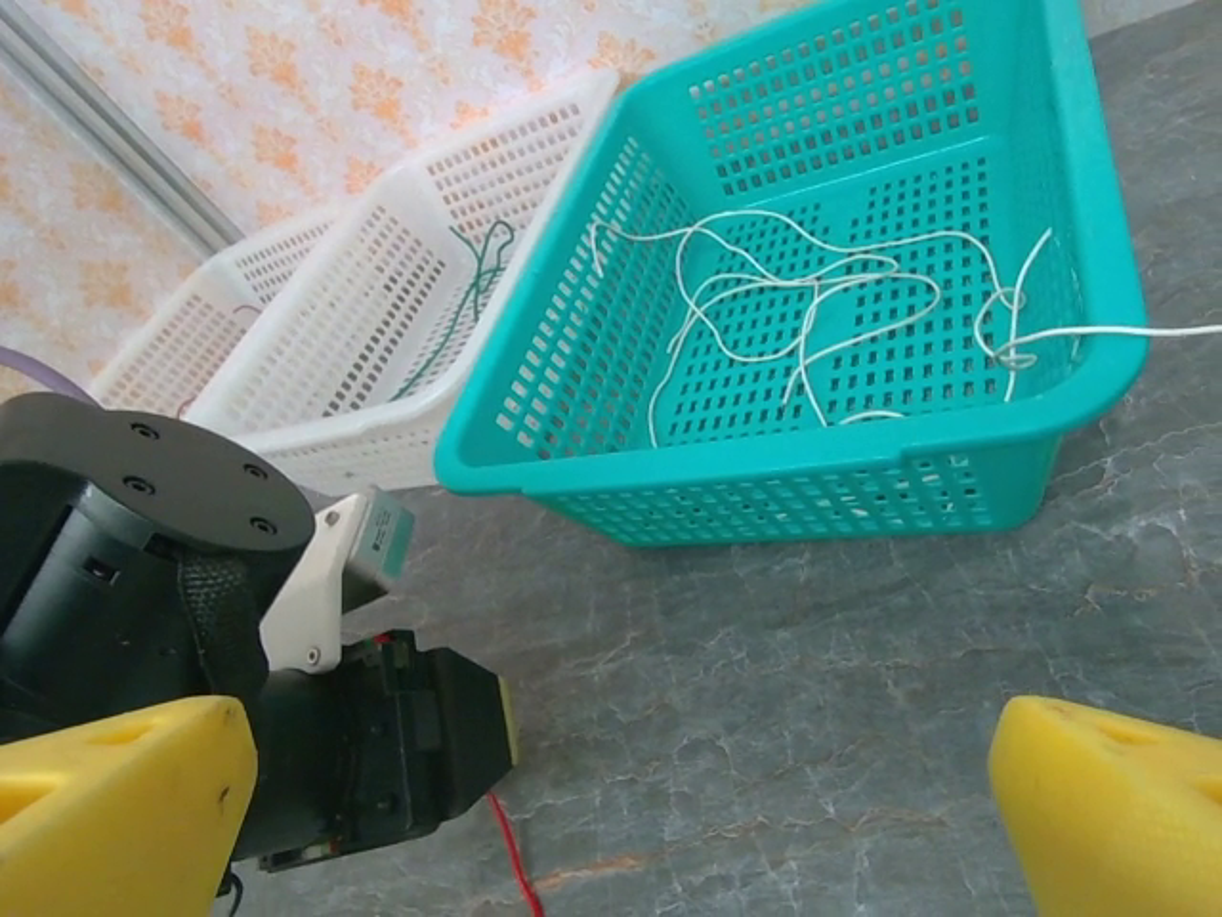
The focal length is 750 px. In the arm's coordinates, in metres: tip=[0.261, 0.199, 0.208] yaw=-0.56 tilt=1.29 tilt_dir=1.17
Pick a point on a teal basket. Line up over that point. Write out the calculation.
Teal basket: pixel (764, 501)
Spot straight below the gripper: below the picture
Error right in the picture ≈ -0.012 m
Error up in the picture ≈ 0.152 m
Picture right, in the arm's axes = (cos(yaw), sin(yaw)) = (cos(-0.56), sin(-0.56)) = (0.847, -0.531)
Picture up, in the arm's axes = (-sin(yaw), cos(yaw)) = (0.531, 0.847)
Move = error right × picture right + error up × picture up = -0.012 × (0.847, -0.531) + 0.152 × (0.531, 0.847) = (0.071, 0.135) m
Goal = tip + move = (0.261, 0.199) + (0.071, 0.135) = (0.332, 0.334) m
Distance to move = √(0.071² + 0.135²) = 0.153 m
Lined up to begin with (within 0.02 m)? 0.153 ≥ 0.02, so no
